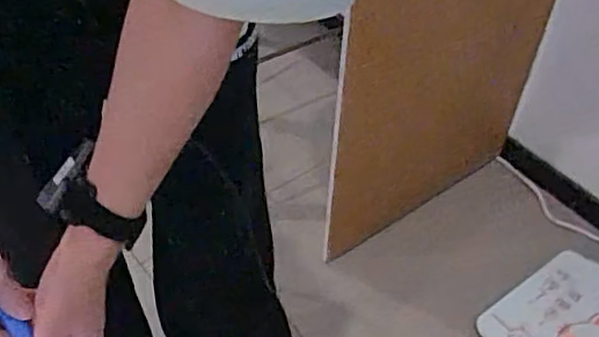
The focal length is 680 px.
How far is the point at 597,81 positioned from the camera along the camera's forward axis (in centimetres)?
126.9

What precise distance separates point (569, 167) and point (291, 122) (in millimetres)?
572

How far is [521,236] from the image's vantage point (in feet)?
4.326

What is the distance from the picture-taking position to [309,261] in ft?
4.411

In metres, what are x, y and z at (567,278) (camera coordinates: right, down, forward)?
(0.486, 0.202, 1.242)

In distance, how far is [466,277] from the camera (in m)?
1.290

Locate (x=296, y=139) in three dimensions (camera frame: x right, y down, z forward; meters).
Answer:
(-0.009, -0.061, 1.475)

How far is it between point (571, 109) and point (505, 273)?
337 millimetres

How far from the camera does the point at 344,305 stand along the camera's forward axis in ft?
4.235

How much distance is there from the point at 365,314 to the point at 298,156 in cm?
37.8

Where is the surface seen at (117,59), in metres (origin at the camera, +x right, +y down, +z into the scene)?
(-0.130, -0.077, 0.486)

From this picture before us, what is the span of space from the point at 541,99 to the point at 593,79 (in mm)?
114

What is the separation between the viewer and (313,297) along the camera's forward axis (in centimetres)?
129.1

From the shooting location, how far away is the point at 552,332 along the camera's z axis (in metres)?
1.197

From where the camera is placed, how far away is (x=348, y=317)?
1.263 meters

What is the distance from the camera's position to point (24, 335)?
20.58 inches

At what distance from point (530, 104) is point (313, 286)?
565 millimetres
